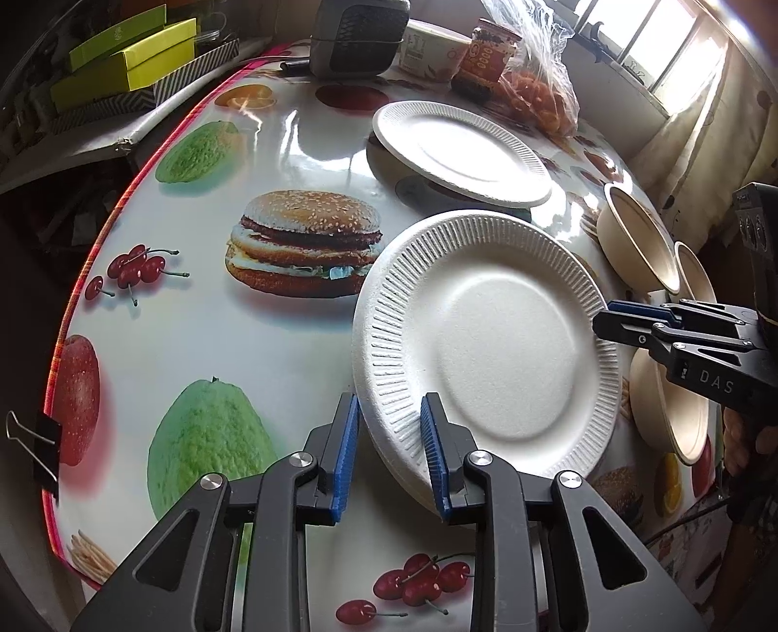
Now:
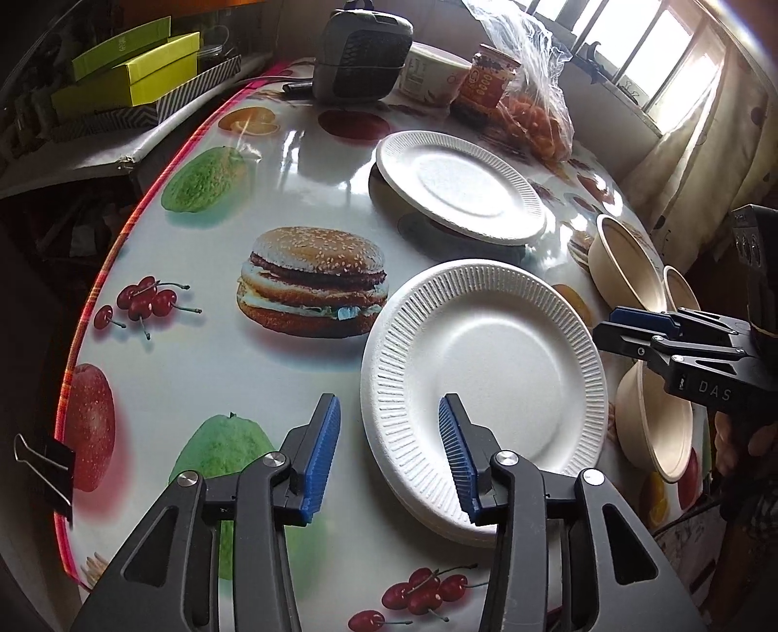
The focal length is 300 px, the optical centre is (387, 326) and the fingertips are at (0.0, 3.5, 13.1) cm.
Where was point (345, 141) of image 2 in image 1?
[343, 112]
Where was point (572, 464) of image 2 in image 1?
[585, 441]
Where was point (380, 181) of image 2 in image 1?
[378, 147]
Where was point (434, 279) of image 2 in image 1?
[432, 230]
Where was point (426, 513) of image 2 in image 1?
[423, 491]
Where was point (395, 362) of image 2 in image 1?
[391, 321]
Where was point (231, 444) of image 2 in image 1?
[212, 410]
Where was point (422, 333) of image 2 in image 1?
[422, 288]
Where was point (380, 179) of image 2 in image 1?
[378, 145]
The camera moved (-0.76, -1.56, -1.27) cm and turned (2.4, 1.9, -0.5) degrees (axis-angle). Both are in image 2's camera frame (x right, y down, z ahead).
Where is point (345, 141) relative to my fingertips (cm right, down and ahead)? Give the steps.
In image 1: (343, 112)
Lens distortion: too large to triangulate
Estimated depth: about 25.9 cm
Right of the camera: about -4.2 cm
Down from the camera: about -18.6 cm
From the fingertips = (right, down, depth) - fingertips = (-4.2, -18.6, 25.9) - (0.0, 3.5, 13.1) = (-4.2, -22.1, 12.8) cm
Would the fingertips close on that exact spot? no
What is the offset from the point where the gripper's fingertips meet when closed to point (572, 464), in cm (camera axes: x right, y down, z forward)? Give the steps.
In image 1: (585, 441)
Lens distortion: too large to triangulate
Estimated depth: about 15.1 cm
Right of the camera: about 12.0 cm
Down from the camera: about 8.9 cm
From the fingertips = (right, down, depth) - fingertips = (12.0, 8.9, 15.1) - (0.0, 3.5, 13.1) = (12.0, 5.4, 2.0) cm
Would the fingertips close on that exact spot? no
